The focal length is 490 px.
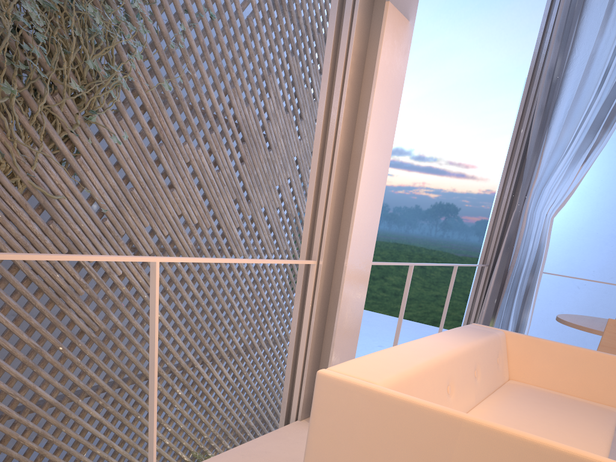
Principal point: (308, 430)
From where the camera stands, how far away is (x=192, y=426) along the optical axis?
3.73 m

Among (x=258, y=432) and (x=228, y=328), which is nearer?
(x=228, y=328)

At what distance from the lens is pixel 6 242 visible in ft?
6.84

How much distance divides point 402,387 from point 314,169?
75 centimetres

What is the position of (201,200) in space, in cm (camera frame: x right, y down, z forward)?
(-65, -140, 301)

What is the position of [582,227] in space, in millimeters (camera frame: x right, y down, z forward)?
(4299, -3177, 7749)

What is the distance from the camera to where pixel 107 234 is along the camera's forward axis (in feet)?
8.18

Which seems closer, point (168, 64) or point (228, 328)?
point (168, 64)

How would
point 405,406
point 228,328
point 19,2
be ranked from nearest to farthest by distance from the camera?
point 405,406, point 19,2, point 228,328

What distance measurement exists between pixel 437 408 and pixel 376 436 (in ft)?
0.39

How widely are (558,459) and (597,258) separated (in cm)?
864

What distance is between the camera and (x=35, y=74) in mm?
1970

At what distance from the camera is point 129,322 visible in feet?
9.47

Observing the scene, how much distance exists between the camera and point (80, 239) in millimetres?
2382

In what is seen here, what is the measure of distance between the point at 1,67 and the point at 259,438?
70.6 inches

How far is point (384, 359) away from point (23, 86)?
6.53 feet

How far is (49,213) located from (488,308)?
2.27 meters

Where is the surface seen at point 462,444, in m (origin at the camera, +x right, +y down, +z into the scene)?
(0.24, 0.02, 0.77)

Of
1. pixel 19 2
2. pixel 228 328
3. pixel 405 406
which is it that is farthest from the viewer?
pixel 228 328

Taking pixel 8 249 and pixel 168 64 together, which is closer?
pixel 8 249

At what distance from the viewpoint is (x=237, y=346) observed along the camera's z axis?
12.6 feet

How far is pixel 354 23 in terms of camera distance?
1.18m

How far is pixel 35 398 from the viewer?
247 centimetres
